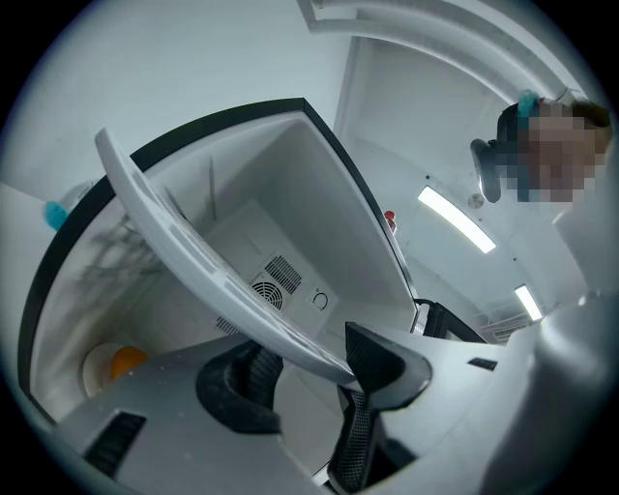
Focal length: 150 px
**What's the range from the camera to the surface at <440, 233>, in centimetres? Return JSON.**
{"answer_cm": 182.5}

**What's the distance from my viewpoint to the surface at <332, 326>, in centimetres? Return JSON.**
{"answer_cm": 33.4}

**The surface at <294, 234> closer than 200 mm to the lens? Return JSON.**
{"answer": false}

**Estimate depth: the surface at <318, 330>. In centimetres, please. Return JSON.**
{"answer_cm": 34.3}

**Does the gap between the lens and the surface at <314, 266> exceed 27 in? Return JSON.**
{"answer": false}

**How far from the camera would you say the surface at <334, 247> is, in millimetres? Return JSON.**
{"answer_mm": 249}

